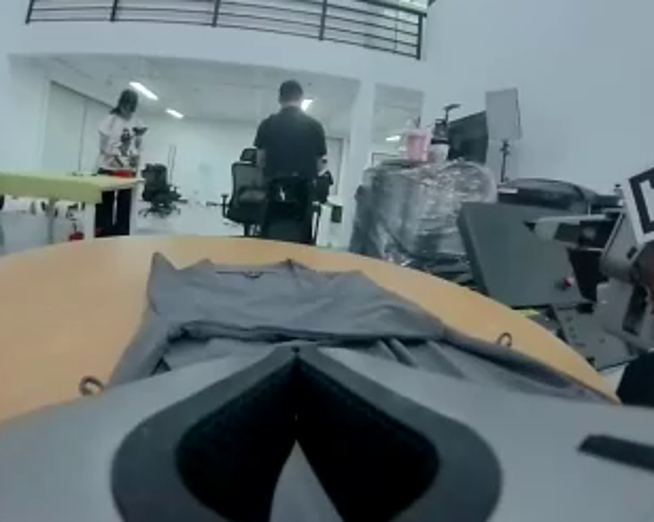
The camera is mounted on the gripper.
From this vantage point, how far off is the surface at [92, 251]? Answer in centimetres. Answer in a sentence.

From where the picture was taken, the surface at [92, 251] is about 59.0 centimetres away.

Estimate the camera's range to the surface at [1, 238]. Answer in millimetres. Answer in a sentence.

Measured from the camera, the surface at [1, 238] is 2391 millimetres away.

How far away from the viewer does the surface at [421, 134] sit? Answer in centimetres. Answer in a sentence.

From where the picture was taken, the surface at [421, 134] is about 145.2 centimetres away.

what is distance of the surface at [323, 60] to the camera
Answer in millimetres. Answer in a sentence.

Measured from the camera, the surface at [323, 60] is 3692 millimetres away.

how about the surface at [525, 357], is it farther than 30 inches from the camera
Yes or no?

no

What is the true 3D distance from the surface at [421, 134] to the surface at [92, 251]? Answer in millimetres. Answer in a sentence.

As the crow flies, the surface at [421, 134] to the surface at [92, 251] is 1426 millimetres.

